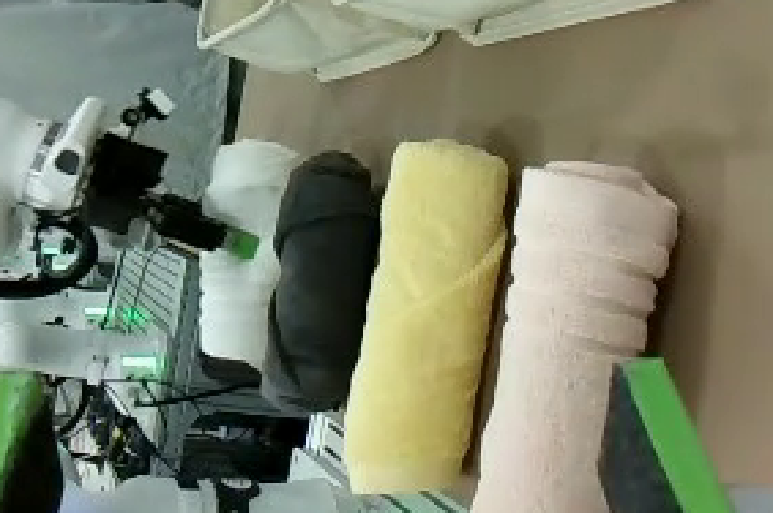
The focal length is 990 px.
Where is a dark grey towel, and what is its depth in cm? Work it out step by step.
Pixel: (326, 233)
Opposite edges: (302, 409), (338, 153)
Size in the image = √((338 - 302)² + (409 - 153)²) = 259 px
Physical size ≈ 21.2 cm
Distance from the camera = focal length · physical size / size in the image = 990 · 21.2 / 259 = 81.0 cm
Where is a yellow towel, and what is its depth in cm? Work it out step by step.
Pixel: (430, 317)
Opposite edges: (396, 493), (457, 146)
Size in the image = √((457 - 396)² + (493 - 146)²) = 352 px
Physical size ≈ 21.8 cm
Distance from the camera = focal length · physical size / size in the image = 990 · 21.8 / 352 = 61.3 cm
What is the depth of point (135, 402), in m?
2.147
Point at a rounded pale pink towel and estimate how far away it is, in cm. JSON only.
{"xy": [594, 227], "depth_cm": 44.9}
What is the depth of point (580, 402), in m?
0.433
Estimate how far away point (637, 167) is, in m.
0.519
